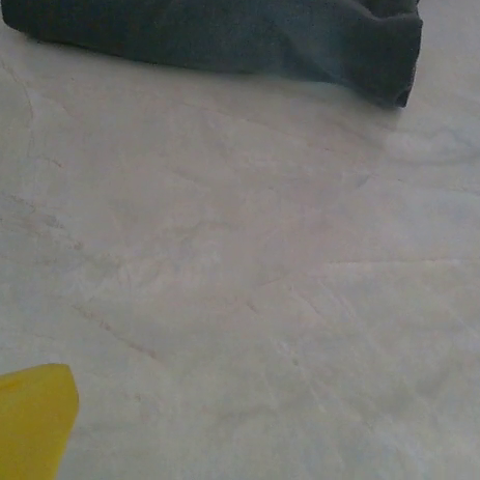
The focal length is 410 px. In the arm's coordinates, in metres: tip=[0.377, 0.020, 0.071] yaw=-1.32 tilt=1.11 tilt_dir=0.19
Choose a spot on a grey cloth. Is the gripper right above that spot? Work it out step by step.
Grey cloth: pixel (349, 34)
Where the gripper would land: (259, 436)
Error right in the image: about 0.041 m
Error up in the image: about 0.184 m
Image right, in the arm's axes = (cos(yaw), sin(yaw)) = (cos(-1.32), sin(-1.32)) = (0.248, -0.969)
Image up, in the arm's axes = (-sin(yaw), cos(yaw)) = (0.969, 0.248)
Move = error right * image right + error up * image up = 0.041 * (0.248, -0.969) + 0.184 * (0.969, 0.248) = (0.188, 0.006) m
Goal = tip + move = (0.377, 0.020) + (0.188, 0.006) = (0.565, 0.026) m
Length of the move = sqrt(0.188^2 + 0.006^2) = 0.188 m
Lined up (within 0.02 m)? 0.188 >= 0.02, so no
